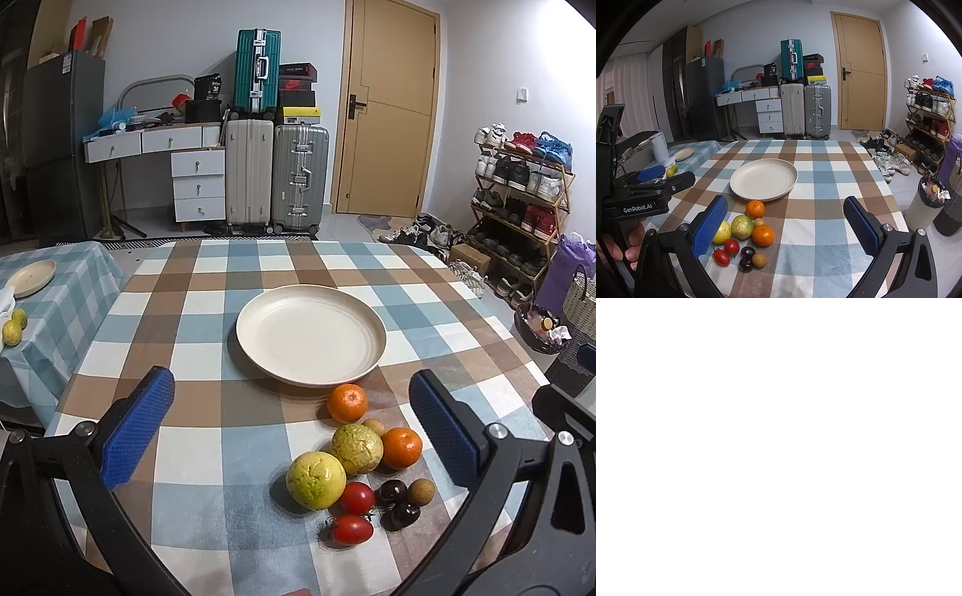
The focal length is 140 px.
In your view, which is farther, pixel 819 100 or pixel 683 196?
pixel 819 100

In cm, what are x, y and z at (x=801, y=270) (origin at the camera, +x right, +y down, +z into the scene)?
(2.6, 18.6, 17.9)

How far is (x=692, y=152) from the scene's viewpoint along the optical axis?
849 millimetres

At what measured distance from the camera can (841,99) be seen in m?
2.021

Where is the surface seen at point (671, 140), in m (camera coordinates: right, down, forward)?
(-2.519, -0.396, 2.331)

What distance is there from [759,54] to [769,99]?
3.145 ft

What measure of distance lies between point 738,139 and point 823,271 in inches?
84.90

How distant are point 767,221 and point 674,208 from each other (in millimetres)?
292

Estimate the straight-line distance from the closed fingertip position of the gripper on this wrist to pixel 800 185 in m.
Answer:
0.261

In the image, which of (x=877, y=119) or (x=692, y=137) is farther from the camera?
(x=692, y=137)

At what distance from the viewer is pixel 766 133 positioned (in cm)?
204.5

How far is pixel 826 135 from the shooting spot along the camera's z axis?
1.840 meters

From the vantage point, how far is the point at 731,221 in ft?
0.918

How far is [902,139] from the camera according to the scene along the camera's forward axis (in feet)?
4.633

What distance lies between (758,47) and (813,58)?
97.1 centimetres

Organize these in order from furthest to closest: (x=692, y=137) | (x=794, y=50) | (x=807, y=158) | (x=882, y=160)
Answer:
(x=692, y=137), (x=794, y=50), (x=882, y=160), (x=807, y=158)

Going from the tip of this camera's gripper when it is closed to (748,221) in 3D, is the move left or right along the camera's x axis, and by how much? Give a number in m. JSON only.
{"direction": "left", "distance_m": 0.070}

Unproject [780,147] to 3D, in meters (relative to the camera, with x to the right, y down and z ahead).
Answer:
(-0.022, -0.050, 0.623)

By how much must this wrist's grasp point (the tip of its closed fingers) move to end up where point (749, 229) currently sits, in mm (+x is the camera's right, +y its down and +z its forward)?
(-68, 93, 97)

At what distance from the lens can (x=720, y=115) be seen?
2011mm

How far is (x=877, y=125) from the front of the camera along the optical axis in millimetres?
2110

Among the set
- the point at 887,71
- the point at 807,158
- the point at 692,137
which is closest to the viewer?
the point at 807,158

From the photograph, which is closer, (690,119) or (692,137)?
(690,119)

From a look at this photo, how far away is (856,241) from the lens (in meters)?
0.212

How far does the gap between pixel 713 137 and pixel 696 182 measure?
75.01 inches

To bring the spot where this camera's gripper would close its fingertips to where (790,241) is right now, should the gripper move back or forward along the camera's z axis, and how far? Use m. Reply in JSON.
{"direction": "forward", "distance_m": 0.106}

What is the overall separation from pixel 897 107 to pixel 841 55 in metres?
1.237
